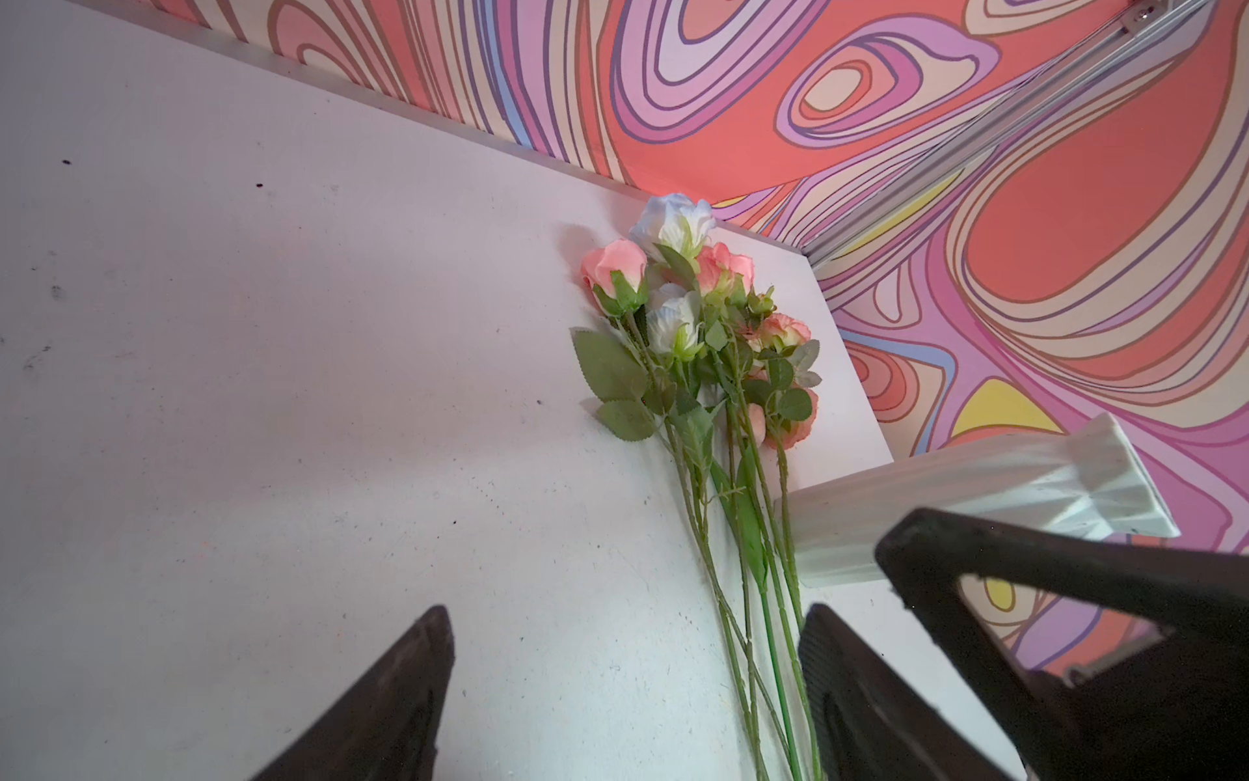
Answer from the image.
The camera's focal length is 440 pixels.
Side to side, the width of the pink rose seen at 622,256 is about 4.9 centimetres.
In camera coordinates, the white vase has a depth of 25.9 centimetres.
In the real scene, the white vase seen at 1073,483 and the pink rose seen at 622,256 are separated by 32.6 centimetres, point to point.
